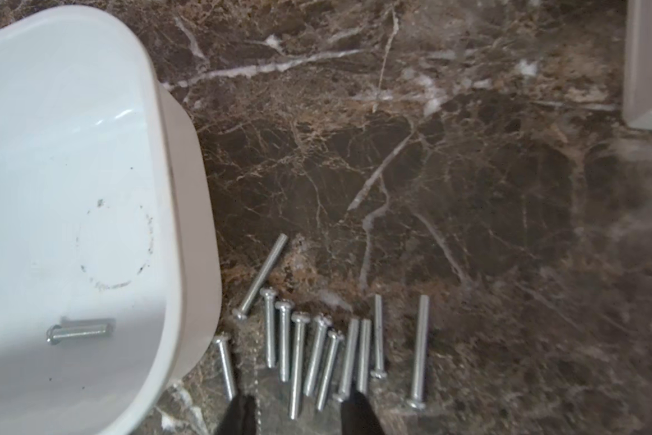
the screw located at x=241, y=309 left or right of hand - left
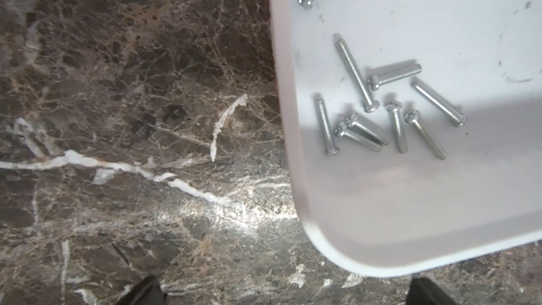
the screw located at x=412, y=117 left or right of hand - right
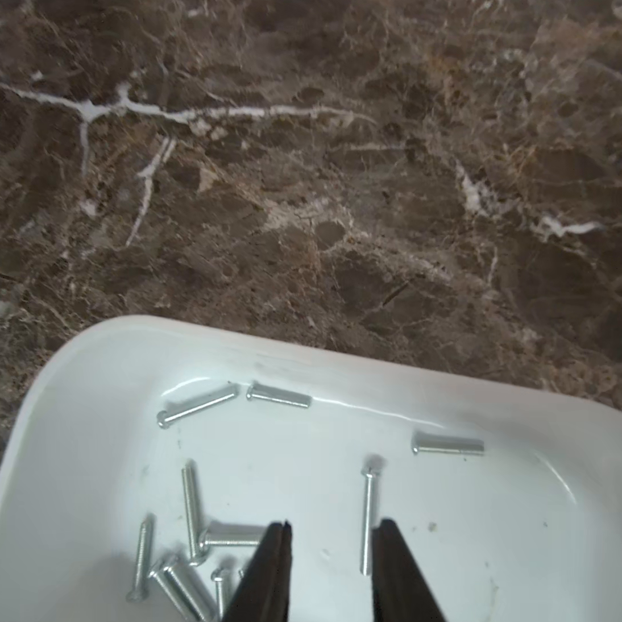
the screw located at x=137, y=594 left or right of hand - left
